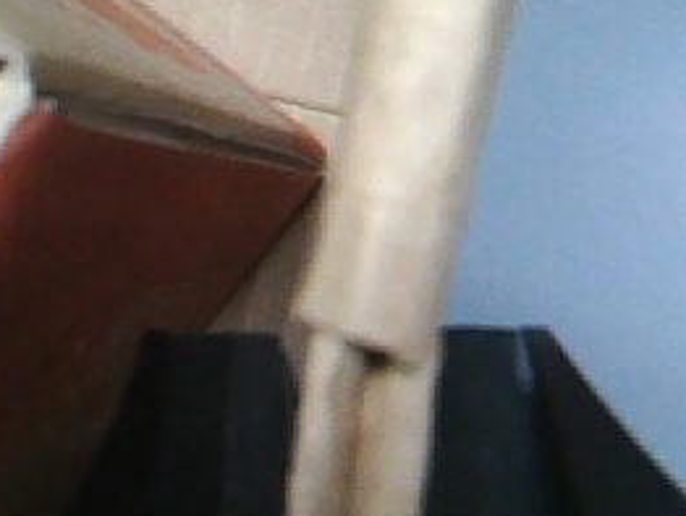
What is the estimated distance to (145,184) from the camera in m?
0.14

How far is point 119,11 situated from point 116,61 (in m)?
0.08

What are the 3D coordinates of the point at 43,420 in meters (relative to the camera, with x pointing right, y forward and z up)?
(-0.035, 0.155, -0.019)

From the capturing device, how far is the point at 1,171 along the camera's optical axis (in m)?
0.11

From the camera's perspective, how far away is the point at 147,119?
0.432 ft

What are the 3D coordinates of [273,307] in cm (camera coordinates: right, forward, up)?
(-1.1, 21.4, -0.8)

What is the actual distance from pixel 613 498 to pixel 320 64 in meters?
0.16

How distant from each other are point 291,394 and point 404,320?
0.02 meters

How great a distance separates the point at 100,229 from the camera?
0.13 meters

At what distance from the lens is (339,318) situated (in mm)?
85

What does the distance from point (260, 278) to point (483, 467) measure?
0.13 meters

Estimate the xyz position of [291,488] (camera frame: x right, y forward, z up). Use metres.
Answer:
(-0.003, 0.087, -0.015)

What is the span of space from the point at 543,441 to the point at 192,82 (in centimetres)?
8.6

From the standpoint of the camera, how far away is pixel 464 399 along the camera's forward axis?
3.76 inches

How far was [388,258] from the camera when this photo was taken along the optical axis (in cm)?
8.5

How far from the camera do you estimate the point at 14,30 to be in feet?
0.39

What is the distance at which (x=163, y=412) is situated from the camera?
9.5cm
